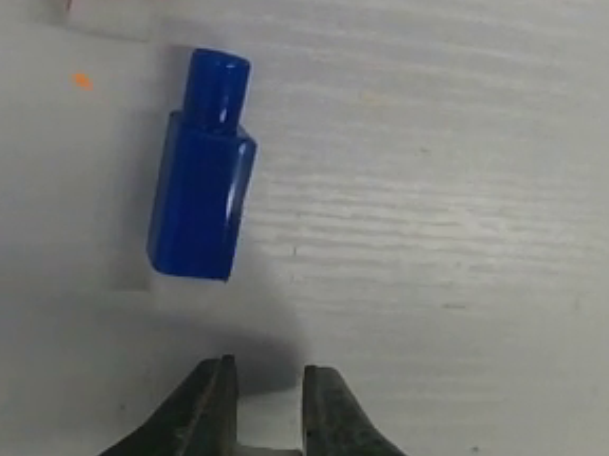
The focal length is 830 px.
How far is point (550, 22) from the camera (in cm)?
13.7
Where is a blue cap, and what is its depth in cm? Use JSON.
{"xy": [208, 150], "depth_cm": 11.8}
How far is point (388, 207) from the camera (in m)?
0.144
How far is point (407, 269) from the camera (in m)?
0.150
